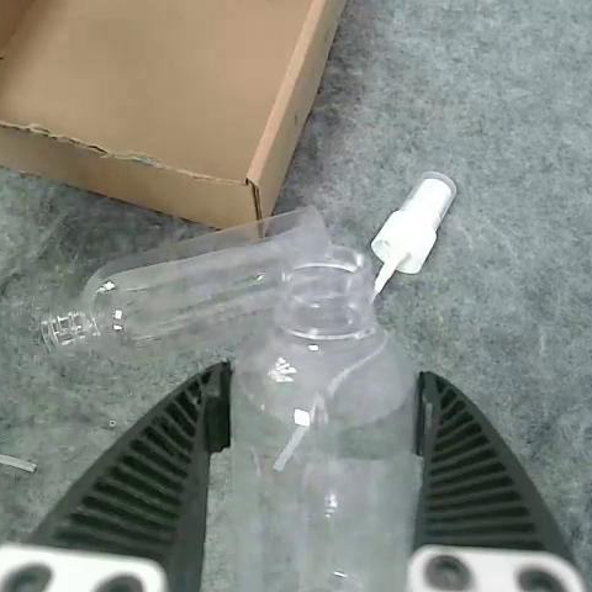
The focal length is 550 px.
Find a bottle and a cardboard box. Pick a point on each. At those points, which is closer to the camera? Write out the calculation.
Bottle: at (322, 394), depth ≈ 12.6 cm
Cardboard box: at (165, 105), depth ≈ 27.4 cm
Depths: 12.6 < 27.4
Closer: bottle
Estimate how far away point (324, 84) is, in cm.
27.9
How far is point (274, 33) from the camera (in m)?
0.289
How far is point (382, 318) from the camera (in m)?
0.242
